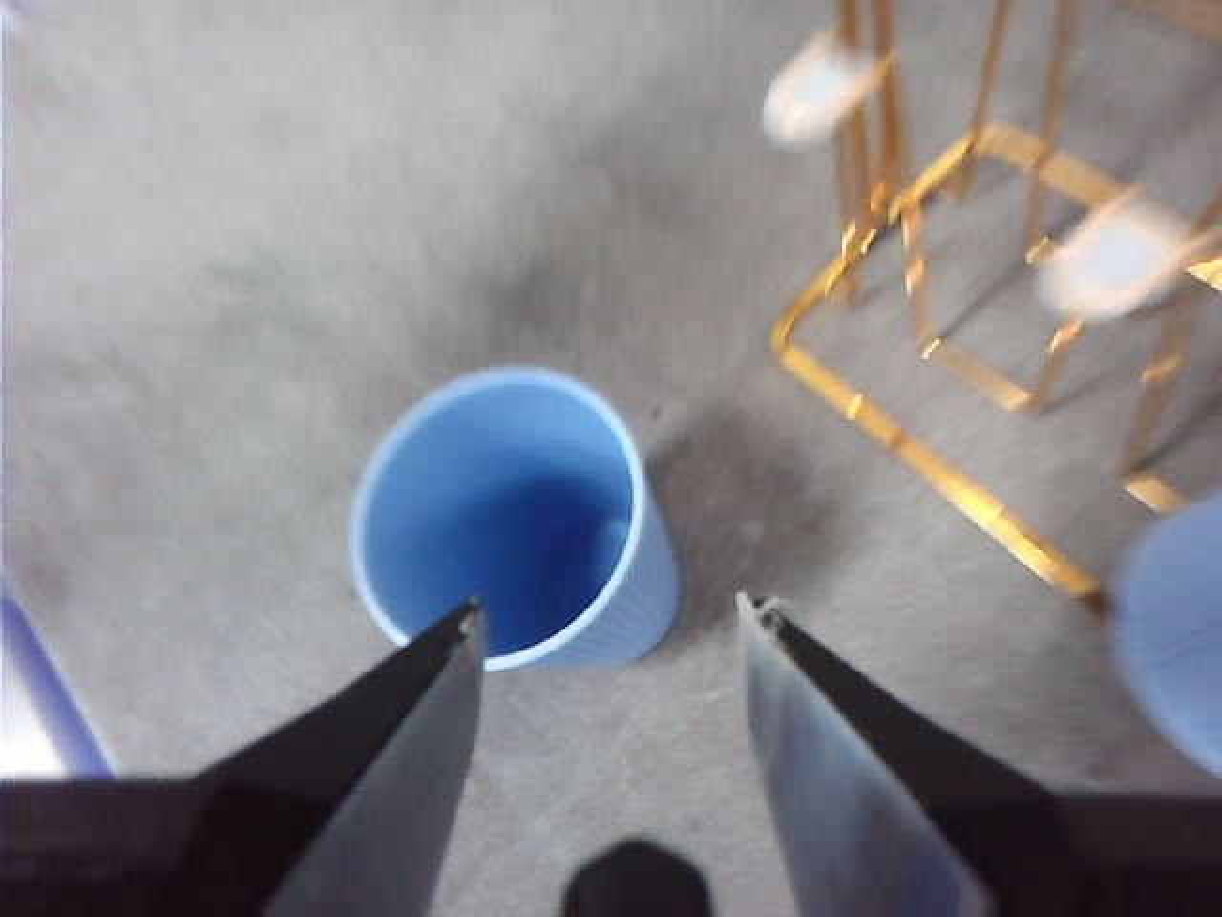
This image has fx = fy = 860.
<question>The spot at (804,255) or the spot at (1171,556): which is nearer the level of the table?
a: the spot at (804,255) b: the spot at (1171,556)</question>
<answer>a</answer>
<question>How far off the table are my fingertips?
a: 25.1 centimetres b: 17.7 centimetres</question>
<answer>b</answer>
